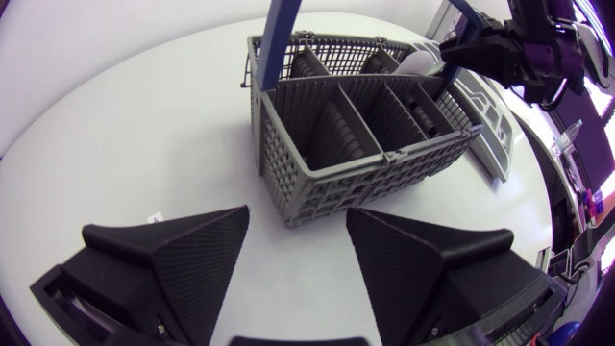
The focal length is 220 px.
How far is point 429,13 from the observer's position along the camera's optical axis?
89.1cm

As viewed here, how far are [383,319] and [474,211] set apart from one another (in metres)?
0.31

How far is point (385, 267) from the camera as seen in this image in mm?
66

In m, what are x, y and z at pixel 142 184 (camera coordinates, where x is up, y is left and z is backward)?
(-0.031, 0.176, -0.200)

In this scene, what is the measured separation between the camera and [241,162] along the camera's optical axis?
238 millimetres

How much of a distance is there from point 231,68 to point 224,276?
32.8 centimetres

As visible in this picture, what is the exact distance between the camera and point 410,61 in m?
0.19

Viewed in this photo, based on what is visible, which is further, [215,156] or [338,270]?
[215,156]

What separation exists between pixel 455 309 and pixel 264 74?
5.84 inches

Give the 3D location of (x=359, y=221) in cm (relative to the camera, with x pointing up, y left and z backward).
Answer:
(-2.9, -2.7, -9.2)

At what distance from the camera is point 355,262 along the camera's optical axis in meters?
0.20

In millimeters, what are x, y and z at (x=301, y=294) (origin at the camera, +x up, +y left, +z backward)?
(-126, -3, -171)

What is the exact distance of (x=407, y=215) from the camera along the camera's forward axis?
0.23 m

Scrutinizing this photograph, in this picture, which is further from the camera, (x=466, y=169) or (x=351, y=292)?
(x=466, y=169)

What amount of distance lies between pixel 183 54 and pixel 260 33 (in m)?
0.17

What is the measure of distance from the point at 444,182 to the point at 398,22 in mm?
928

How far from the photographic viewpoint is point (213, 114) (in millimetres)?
269

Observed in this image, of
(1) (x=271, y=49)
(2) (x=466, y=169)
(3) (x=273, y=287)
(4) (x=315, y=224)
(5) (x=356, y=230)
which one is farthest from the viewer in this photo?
(2) (x=466, y=169)

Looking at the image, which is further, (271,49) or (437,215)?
(437,215)

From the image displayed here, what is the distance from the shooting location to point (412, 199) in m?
0.25

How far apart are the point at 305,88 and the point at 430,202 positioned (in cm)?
22.2

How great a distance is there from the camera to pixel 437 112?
189mm

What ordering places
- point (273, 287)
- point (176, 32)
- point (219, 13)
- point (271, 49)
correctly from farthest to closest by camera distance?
1. point (219, 13)
2. point (176, 32)
3. point (273, 287)
4. point (271, 49)
